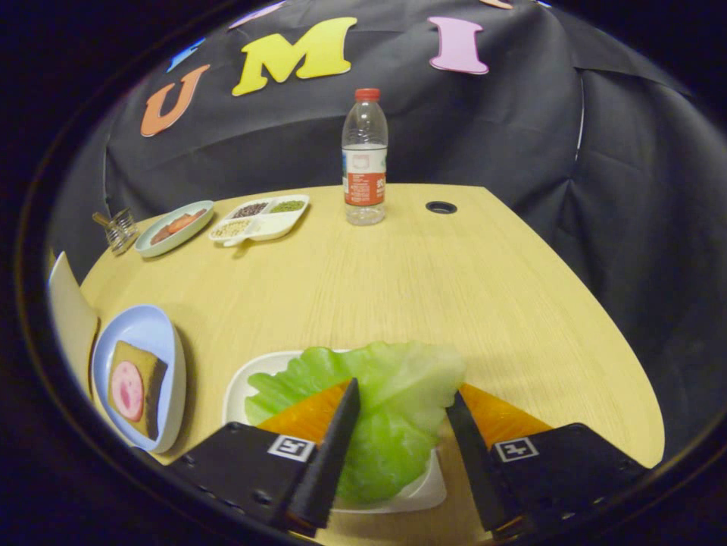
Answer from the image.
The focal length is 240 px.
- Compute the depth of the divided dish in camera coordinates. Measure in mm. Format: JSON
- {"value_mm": 387}
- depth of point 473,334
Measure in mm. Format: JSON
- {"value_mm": 199}
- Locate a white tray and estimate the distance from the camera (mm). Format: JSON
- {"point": [244, 383], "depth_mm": 155}
